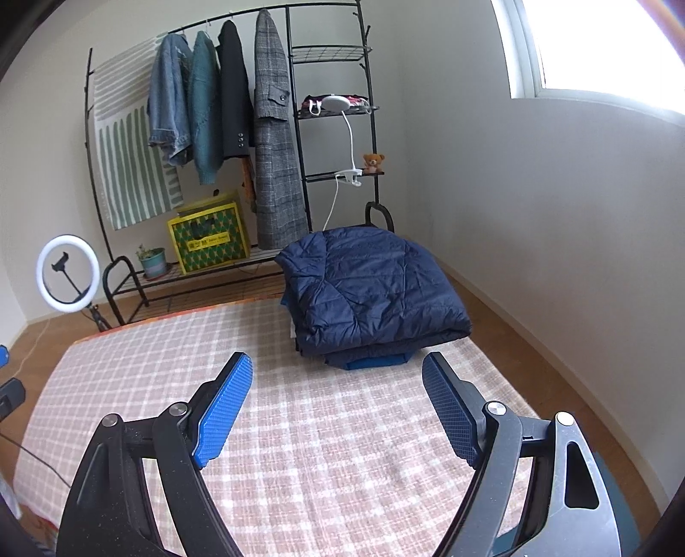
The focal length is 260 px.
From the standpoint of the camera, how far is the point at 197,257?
1031 millimetres

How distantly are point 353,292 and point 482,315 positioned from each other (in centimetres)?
82.7

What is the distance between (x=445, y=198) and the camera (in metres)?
1.21

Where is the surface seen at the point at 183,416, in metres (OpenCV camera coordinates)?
(-0.049, 0.042, 0.067)

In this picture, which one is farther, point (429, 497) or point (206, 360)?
point (206, 360)

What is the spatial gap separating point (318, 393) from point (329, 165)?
133.2cm

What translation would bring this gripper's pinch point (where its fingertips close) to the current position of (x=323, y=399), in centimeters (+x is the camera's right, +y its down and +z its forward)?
(-2.2, 13.9, 25.2)

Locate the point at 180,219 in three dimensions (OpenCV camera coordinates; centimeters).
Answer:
(-65.1, -27.8, 94.3)

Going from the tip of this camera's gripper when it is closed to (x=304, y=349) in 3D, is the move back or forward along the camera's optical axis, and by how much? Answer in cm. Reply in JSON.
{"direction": "forward", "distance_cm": 24.7}

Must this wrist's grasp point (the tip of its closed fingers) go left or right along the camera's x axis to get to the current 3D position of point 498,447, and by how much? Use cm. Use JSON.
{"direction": "right", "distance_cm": 4.4}

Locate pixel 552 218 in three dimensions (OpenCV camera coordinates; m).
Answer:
(0.689, -0.215, 0.620)

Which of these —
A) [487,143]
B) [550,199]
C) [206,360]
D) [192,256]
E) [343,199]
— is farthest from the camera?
[343,199]

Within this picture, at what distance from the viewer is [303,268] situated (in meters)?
0.49

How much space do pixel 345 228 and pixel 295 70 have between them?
1186 millimetres

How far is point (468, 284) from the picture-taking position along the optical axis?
1171 mm

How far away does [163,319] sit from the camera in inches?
24.11

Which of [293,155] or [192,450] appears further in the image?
[293,155]

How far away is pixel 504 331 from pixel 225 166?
1432 millimetres

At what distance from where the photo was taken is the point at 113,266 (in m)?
0.98

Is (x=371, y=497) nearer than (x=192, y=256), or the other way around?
(x=371, y=497)

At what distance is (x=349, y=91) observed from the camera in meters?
1.21

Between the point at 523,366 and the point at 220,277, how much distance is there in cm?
153.4

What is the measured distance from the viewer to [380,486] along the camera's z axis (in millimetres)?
251

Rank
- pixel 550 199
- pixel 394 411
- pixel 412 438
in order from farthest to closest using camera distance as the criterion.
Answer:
pixel 550 199 > pixel 394 411 > pixel 412 438

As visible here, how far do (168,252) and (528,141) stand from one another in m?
1.68

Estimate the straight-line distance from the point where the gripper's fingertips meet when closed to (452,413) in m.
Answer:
0.06
